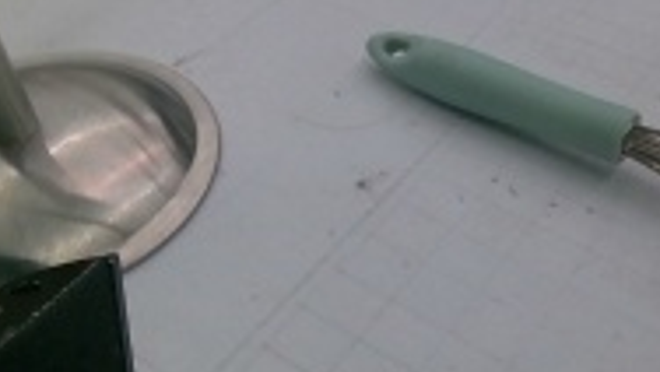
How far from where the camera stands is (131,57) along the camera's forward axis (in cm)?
37.1

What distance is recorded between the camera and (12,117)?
302 mm

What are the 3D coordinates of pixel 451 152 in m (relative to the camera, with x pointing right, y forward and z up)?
(0.051, 0.314, 0.014)

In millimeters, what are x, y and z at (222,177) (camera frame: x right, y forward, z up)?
(-42, 313, 3)

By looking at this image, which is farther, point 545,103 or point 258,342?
point 545,103

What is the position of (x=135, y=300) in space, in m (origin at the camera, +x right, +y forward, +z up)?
(-0.067, 0.273, -0.040)

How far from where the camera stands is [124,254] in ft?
0.934

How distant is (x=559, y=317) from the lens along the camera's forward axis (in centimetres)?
25.2

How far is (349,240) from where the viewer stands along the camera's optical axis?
285mm

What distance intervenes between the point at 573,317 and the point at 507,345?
2.7cm

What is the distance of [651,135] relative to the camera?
28.7cm

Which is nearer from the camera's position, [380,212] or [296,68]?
[380,212]

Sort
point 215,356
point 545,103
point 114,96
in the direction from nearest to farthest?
point 215,356 < point 545,103 < point 114,96

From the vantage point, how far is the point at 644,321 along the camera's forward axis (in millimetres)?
247

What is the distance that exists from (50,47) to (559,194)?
249 mm

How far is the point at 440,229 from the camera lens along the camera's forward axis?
0.285m

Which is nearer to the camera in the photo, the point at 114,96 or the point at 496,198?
the point at 496,198

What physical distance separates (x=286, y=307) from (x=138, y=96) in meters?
0.133

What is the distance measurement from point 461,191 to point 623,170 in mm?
68

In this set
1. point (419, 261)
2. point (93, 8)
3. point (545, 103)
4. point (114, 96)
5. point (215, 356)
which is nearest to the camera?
point (215, 356)

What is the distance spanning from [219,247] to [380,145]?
8.1cm

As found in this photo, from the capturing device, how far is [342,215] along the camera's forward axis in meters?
0.294

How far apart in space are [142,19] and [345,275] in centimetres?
19.6
